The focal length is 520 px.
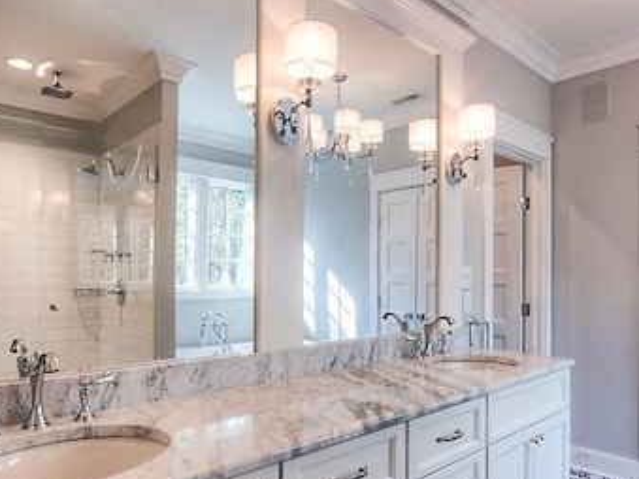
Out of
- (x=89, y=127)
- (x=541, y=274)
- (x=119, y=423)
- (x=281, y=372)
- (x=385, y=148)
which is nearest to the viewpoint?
(x=119, y=423)

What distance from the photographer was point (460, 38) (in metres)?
2.81

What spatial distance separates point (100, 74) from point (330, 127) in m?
0.95

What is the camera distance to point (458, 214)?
2780mm

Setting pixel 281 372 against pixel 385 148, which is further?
pixel 385 148

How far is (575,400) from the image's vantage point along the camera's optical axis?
341 cm

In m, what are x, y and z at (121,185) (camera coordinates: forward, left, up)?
(1.57, 0.59, 0.16)

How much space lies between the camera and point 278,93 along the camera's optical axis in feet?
6.38

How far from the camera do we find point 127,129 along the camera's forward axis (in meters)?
1.61

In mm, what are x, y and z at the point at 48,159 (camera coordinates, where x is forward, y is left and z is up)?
(1438, 741, 214)

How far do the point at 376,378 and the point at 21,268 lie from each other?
4.02 feet

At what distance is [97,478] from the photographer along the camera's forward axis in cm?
120

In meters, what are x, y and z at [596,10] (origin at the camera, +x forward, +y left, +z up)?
(2.95, -1.52, 1.24)

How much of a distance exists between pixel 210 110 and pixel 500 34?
2.06 meters

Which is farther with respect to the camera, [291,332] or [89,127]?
[291,332]

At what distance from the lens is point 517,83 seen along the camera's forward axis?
3.31 metres

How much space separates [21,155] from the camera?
140cm

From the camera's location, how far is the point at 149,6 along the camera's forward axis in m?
1.68

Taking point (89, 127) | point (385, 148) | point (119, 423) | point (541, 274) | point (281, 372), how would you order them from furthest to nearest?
1. point (541, 274)
2. point (385, 148)
3. point (281, 372)
4. point (89, 127)
5. point (119, 423)

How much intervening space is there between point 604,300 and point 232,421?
9.44ft

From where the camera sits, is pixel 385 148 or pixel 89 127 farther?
pixel 385 148

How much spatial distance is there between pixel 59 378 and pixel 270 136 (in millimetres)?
1059

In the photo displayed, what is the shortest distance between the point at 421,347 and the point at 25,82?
6.14 ft
